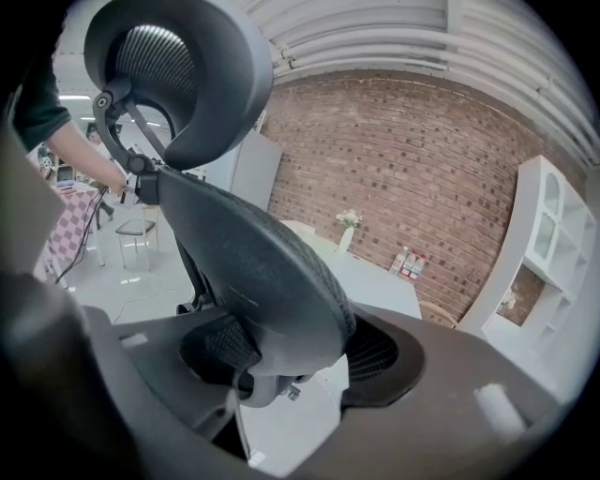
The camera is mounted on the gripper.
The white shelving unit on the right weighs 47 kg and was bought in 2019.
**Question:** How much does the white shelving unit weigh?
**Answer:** The white shelving unit weighs 47 kg.

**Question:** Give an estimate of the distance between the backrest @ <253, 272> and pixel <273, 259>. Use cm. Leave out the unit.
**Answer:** 1.2

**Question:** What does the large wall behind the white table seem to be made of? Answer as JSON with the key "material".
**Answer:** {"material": "brick"}

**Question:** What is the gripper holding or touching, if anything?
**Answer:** Apparently a black office chair

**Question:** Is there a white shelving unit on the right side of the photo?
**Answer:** Yes, there is.

